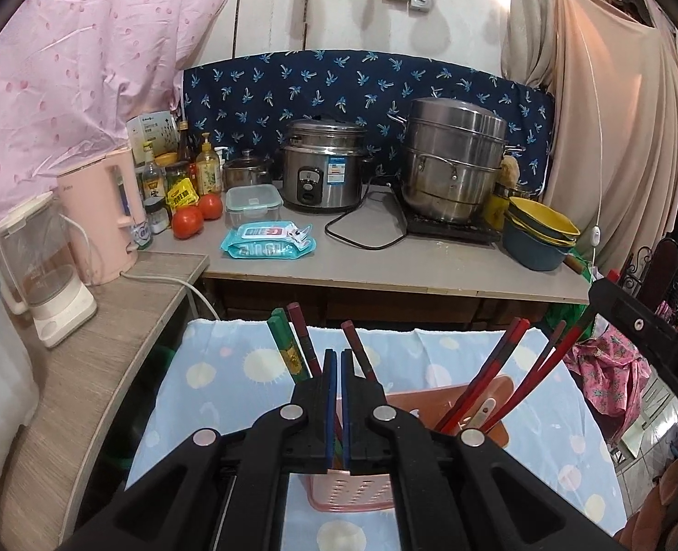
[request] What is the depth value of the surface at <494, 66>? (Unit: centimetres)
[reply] 79.4 cm
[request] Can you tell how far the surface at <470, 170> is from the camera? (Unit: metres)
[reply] 0.611 m
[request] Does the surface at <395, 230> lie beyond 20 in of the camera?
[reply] yes
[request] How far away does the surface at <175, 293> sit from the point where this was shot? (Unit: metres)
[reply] 0.423 m
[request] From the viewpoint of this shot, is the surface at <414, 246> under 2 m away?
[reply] yes
